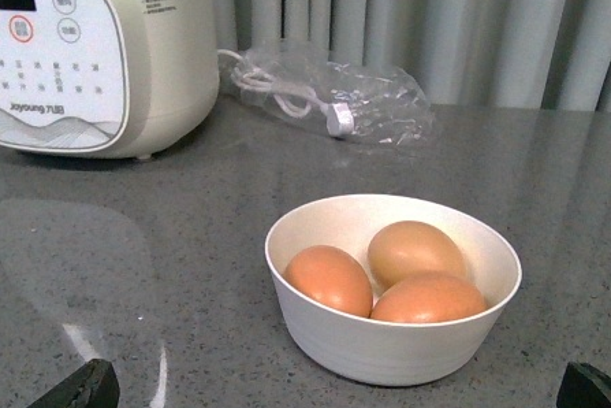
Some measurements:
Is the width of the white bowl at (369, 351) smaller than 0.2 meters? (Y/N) Y
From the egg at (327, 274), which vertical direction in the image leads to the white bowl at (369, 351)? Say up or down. Down
